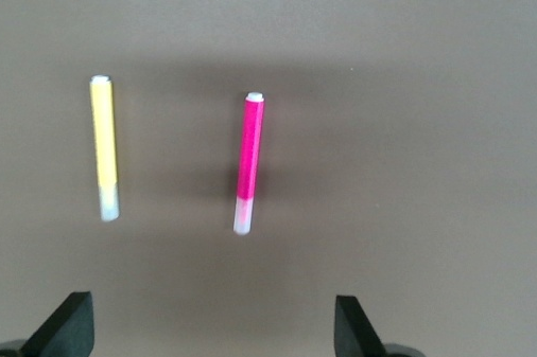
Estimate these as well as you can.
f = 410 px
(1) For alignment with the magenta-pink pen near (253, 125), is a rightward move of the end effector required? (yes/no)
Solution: Yes
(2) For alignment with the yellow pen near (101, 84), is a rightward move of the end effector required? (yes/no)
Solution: No
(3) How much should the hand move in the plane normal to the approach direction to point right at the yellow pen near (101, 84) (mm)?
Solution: Left 108 mm, up 97 mm
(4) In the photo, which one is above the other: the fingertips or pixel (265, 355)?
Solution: The fingertips
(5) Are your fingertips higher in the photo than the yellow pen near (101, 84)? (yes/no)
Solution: No
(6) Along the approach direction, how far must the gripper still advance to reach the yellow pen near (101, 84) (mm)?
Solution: 195 mm
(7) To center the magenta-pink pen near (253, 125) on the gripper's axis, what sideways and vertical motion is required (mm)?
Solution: Right 20 mm, up 62 mm
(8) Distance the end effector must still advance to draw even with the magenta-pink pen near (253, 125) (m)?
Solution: 0.199 m
